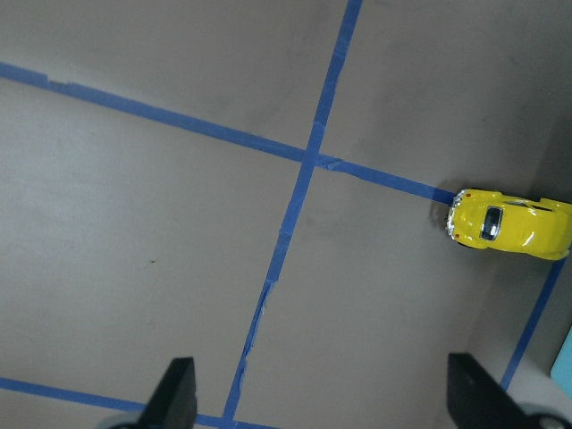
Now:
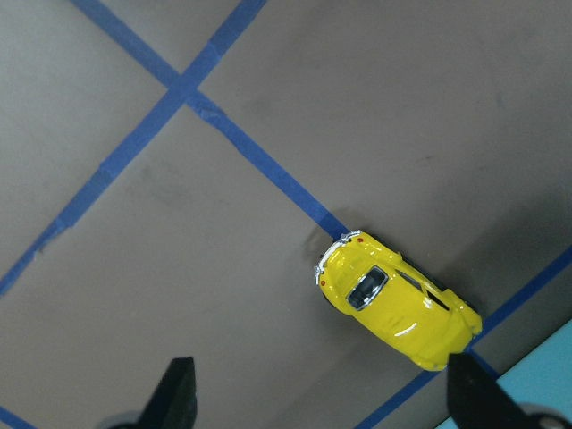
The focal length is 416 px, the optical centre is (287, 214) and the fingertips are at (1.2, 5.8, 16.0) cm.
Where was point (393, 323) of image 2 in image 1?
[521, 237]
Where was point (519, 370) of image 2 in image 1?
out of view
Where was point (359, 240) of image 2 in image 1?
[468, 196]
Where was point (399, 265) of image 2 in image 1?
[502, 198]
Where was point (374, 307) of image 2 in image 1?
[502, 232]
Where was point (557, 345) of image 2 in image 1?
out of view
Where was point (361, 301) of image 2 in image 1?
[490, 234]
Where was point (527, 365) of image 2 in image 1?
out of view
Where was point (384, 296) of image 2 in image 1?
[505, 222]
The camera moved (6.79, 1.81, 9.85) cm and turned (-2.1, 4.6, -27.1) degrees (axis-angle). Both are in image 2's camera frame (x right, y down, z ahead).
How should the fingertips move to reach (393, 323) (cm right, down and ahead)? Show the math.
In image 1: (521, 237)
Lens distortion: small
Corrected for the turn = (521, 237) rotated by (2.1, -4.6, 27.1) degrees = (448, 314)
Shift in x = 448 - 393 = 55 px
Pixels from centre = 448 - 287 = 161 px
Depth = (focal length · move right - pixels from centre · move ahead) / shift = (416 · 6.79 - 161 · 9.85) / 55 = (2824.64 - 1585.85) / 55 = 1238.79 / 55 = 22.5 cm
Right of the camera = (x - centre x) · depth / focal length = (393 - 287) · 22.5 / 416 = 5.7 cm
Down from the camera = (y - centre y) · depth / focal length = (323 - 214) · 22.5 / 416 = 5.9 cm
Offset = (right, down, depth) - fingertips = (5.7, 5.9, 22.5) - (1.2, 5.8, 16.0) = (4.5, 0.1, 6.5) cm
Between the fingers? no
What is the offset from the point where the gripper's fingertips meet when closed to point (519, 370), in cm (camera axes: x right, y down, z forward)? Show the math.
In image 1: out of view, so can't triangulate
Depth by eye ≈ 27.3 cm
Right of the camera = (x - centre x) · depth / focal length = (519 - 287) · 27.3 / 416 = 15.2 cm
Down from the camera = (y - centre y) · depth / focal length = (370 - 214) · 27.3 / 416 = 10.2 cm
Offset = (right, down, depth) - fingertips = (15.2, 10.2, 27.3) - (1.2, 5.8, 16.0) = (14.0, 4.4, 11.3) cm
Between the fingers? no
